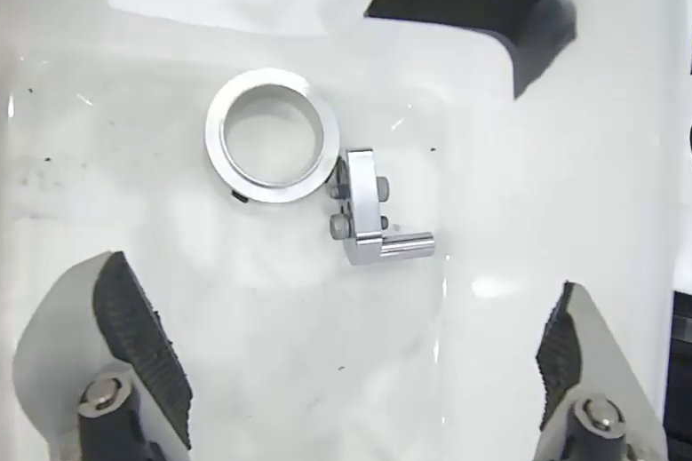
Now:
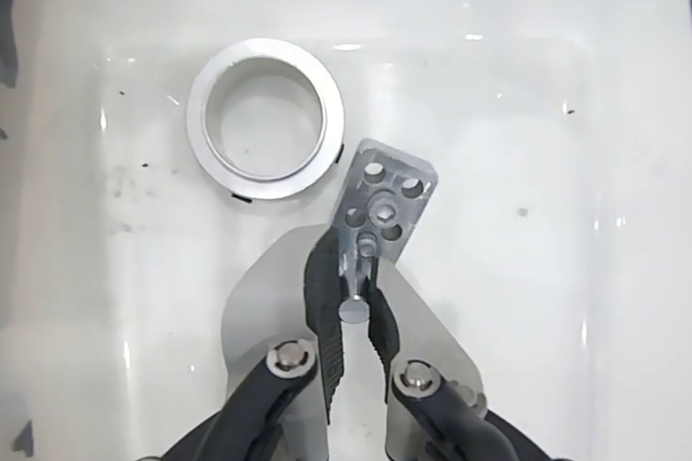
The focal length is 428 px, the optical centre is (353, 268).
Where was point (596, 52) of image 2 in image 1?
[457, 105]
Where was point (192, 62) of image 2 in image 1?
[106, 70]
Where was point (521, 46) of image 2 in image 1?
[398, 93]
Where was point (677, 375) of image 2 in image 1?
[513, 372]
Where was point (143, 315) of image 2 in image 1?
[37, 298]
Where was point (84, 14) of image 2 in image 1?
[6, 14]
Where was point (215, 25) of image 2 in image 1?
[132, 40]
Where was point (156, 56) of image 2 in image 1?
[73, 60]
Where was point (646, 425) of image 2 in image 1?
[487, 413]
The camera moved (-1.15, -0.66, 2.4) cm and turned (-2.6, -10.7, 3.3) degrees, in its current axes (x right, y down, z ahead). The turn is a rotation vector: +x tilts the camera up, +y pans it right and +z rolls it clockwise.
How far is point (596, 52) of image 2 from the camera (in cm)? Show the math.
In image 1: (457, 105)
Lens distortion: too large to triangulate
Depth by eye ~ 14.6 cm
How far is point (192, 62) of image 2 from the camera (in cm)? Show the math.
In image 1: (106, 70)
Lens distortion: too large to triangulate
Depth by eye ~ 13.9 cm
